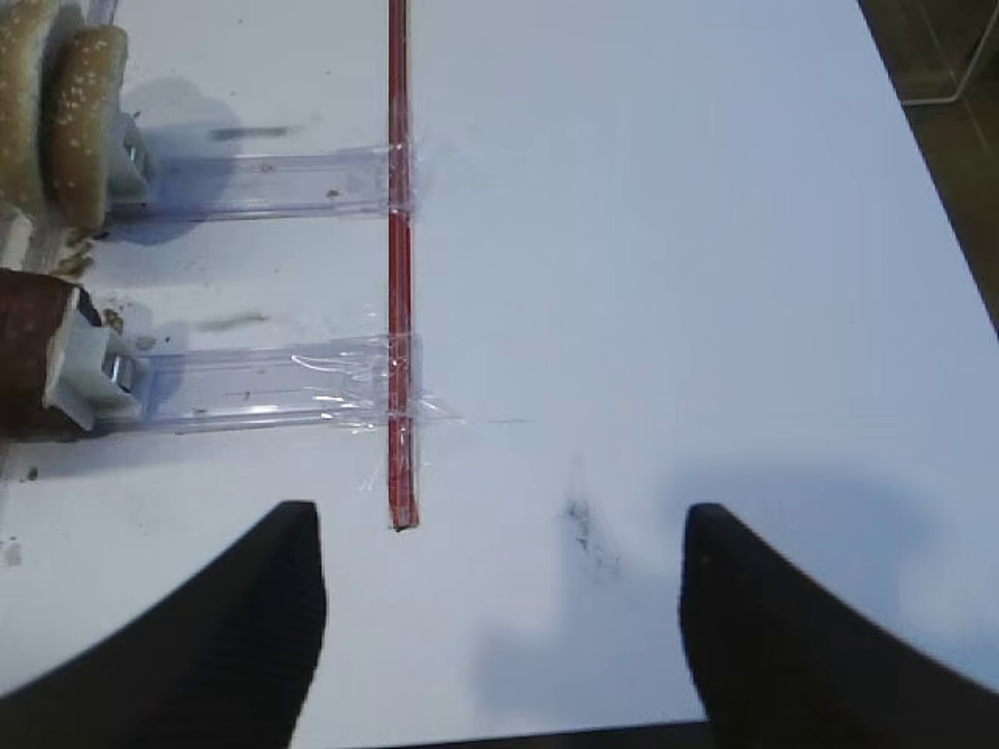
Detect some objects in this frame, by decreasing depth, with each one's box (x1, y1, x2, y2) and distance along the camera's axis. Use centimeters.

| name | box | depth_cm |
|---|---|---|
| clear plastic strip | [111, 147, 411, 223] | 38.0 |
| clear plastic strip | [95, 335, 392, 434] | 33.1 |
| red strip | [387, 0, 418, 531] | 30.7 |
| sesame seed bun | [50, 25, 128, 229] | 29.3 |
| sesame seed bun | [0, 0, 83, 218] | 28.6 |

